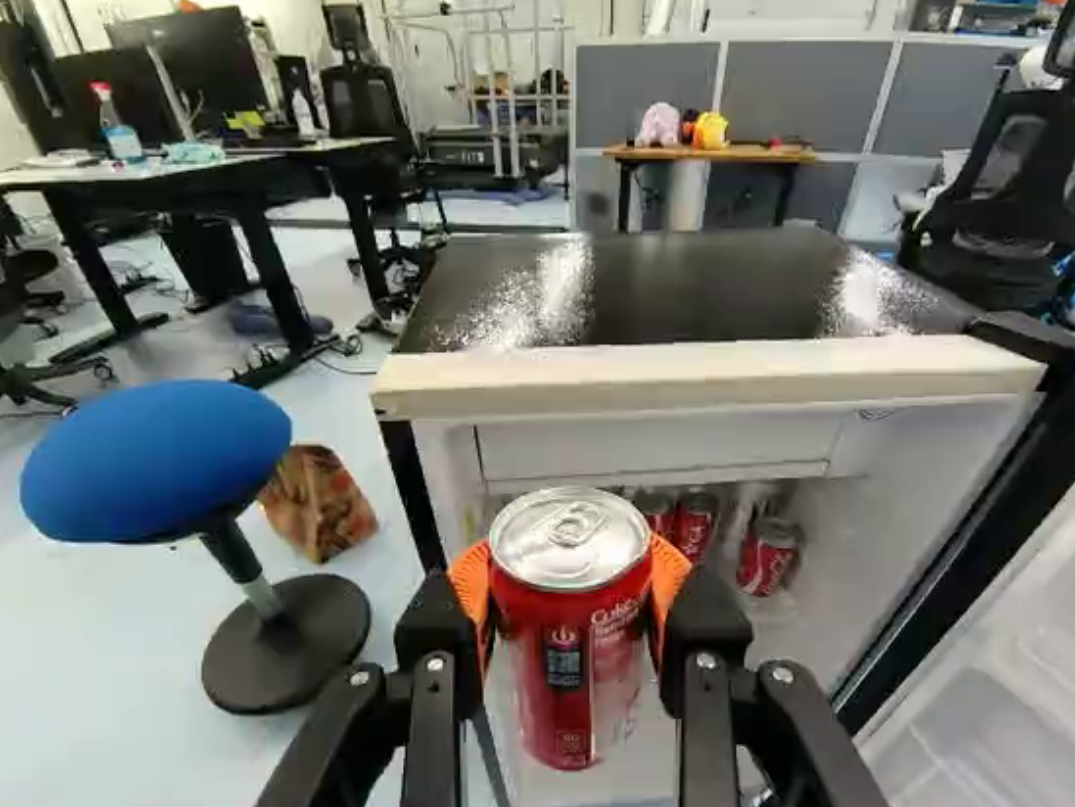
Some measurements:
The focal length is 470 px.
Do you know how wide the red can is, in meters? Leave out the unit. 0.047
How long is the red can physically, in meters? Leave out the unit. 0.115
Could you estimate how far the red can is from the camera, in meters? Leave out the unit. 0.163
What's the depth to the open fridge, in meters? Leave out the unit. 0.398
